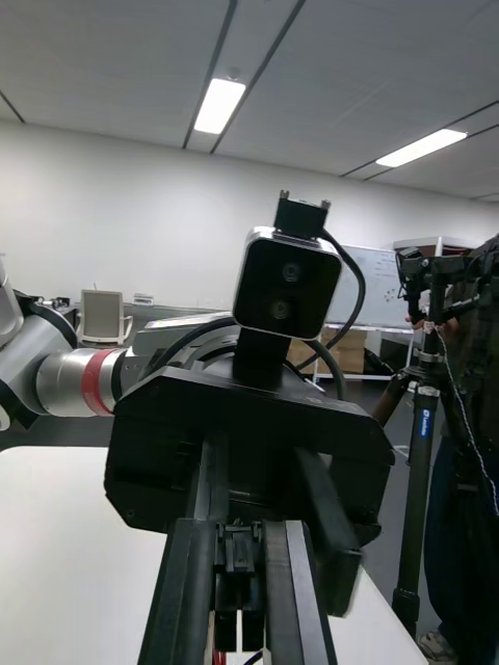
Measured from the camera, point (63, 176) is 435.3 centimetres away.
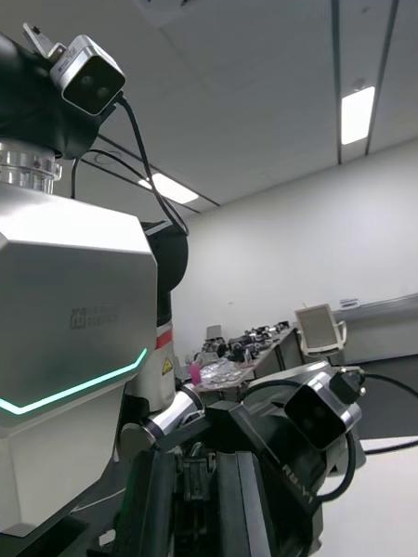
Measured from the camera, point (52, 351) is 24.4 centimetres away.
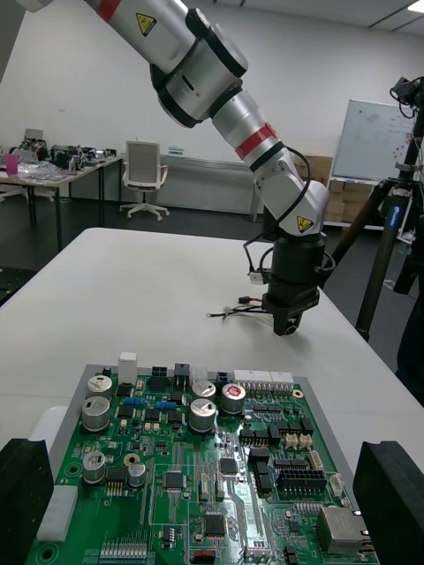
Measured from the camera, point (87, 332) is 60.6 centimetres away.
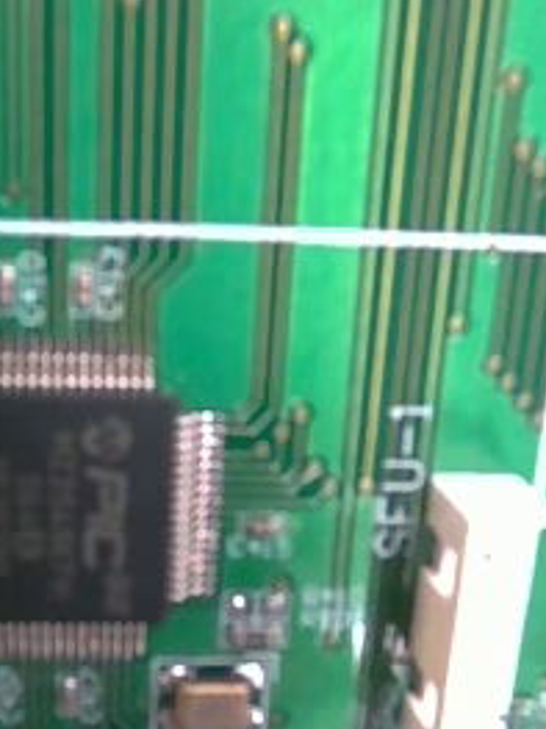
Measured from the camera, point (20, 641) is 4.4 centimetres away.
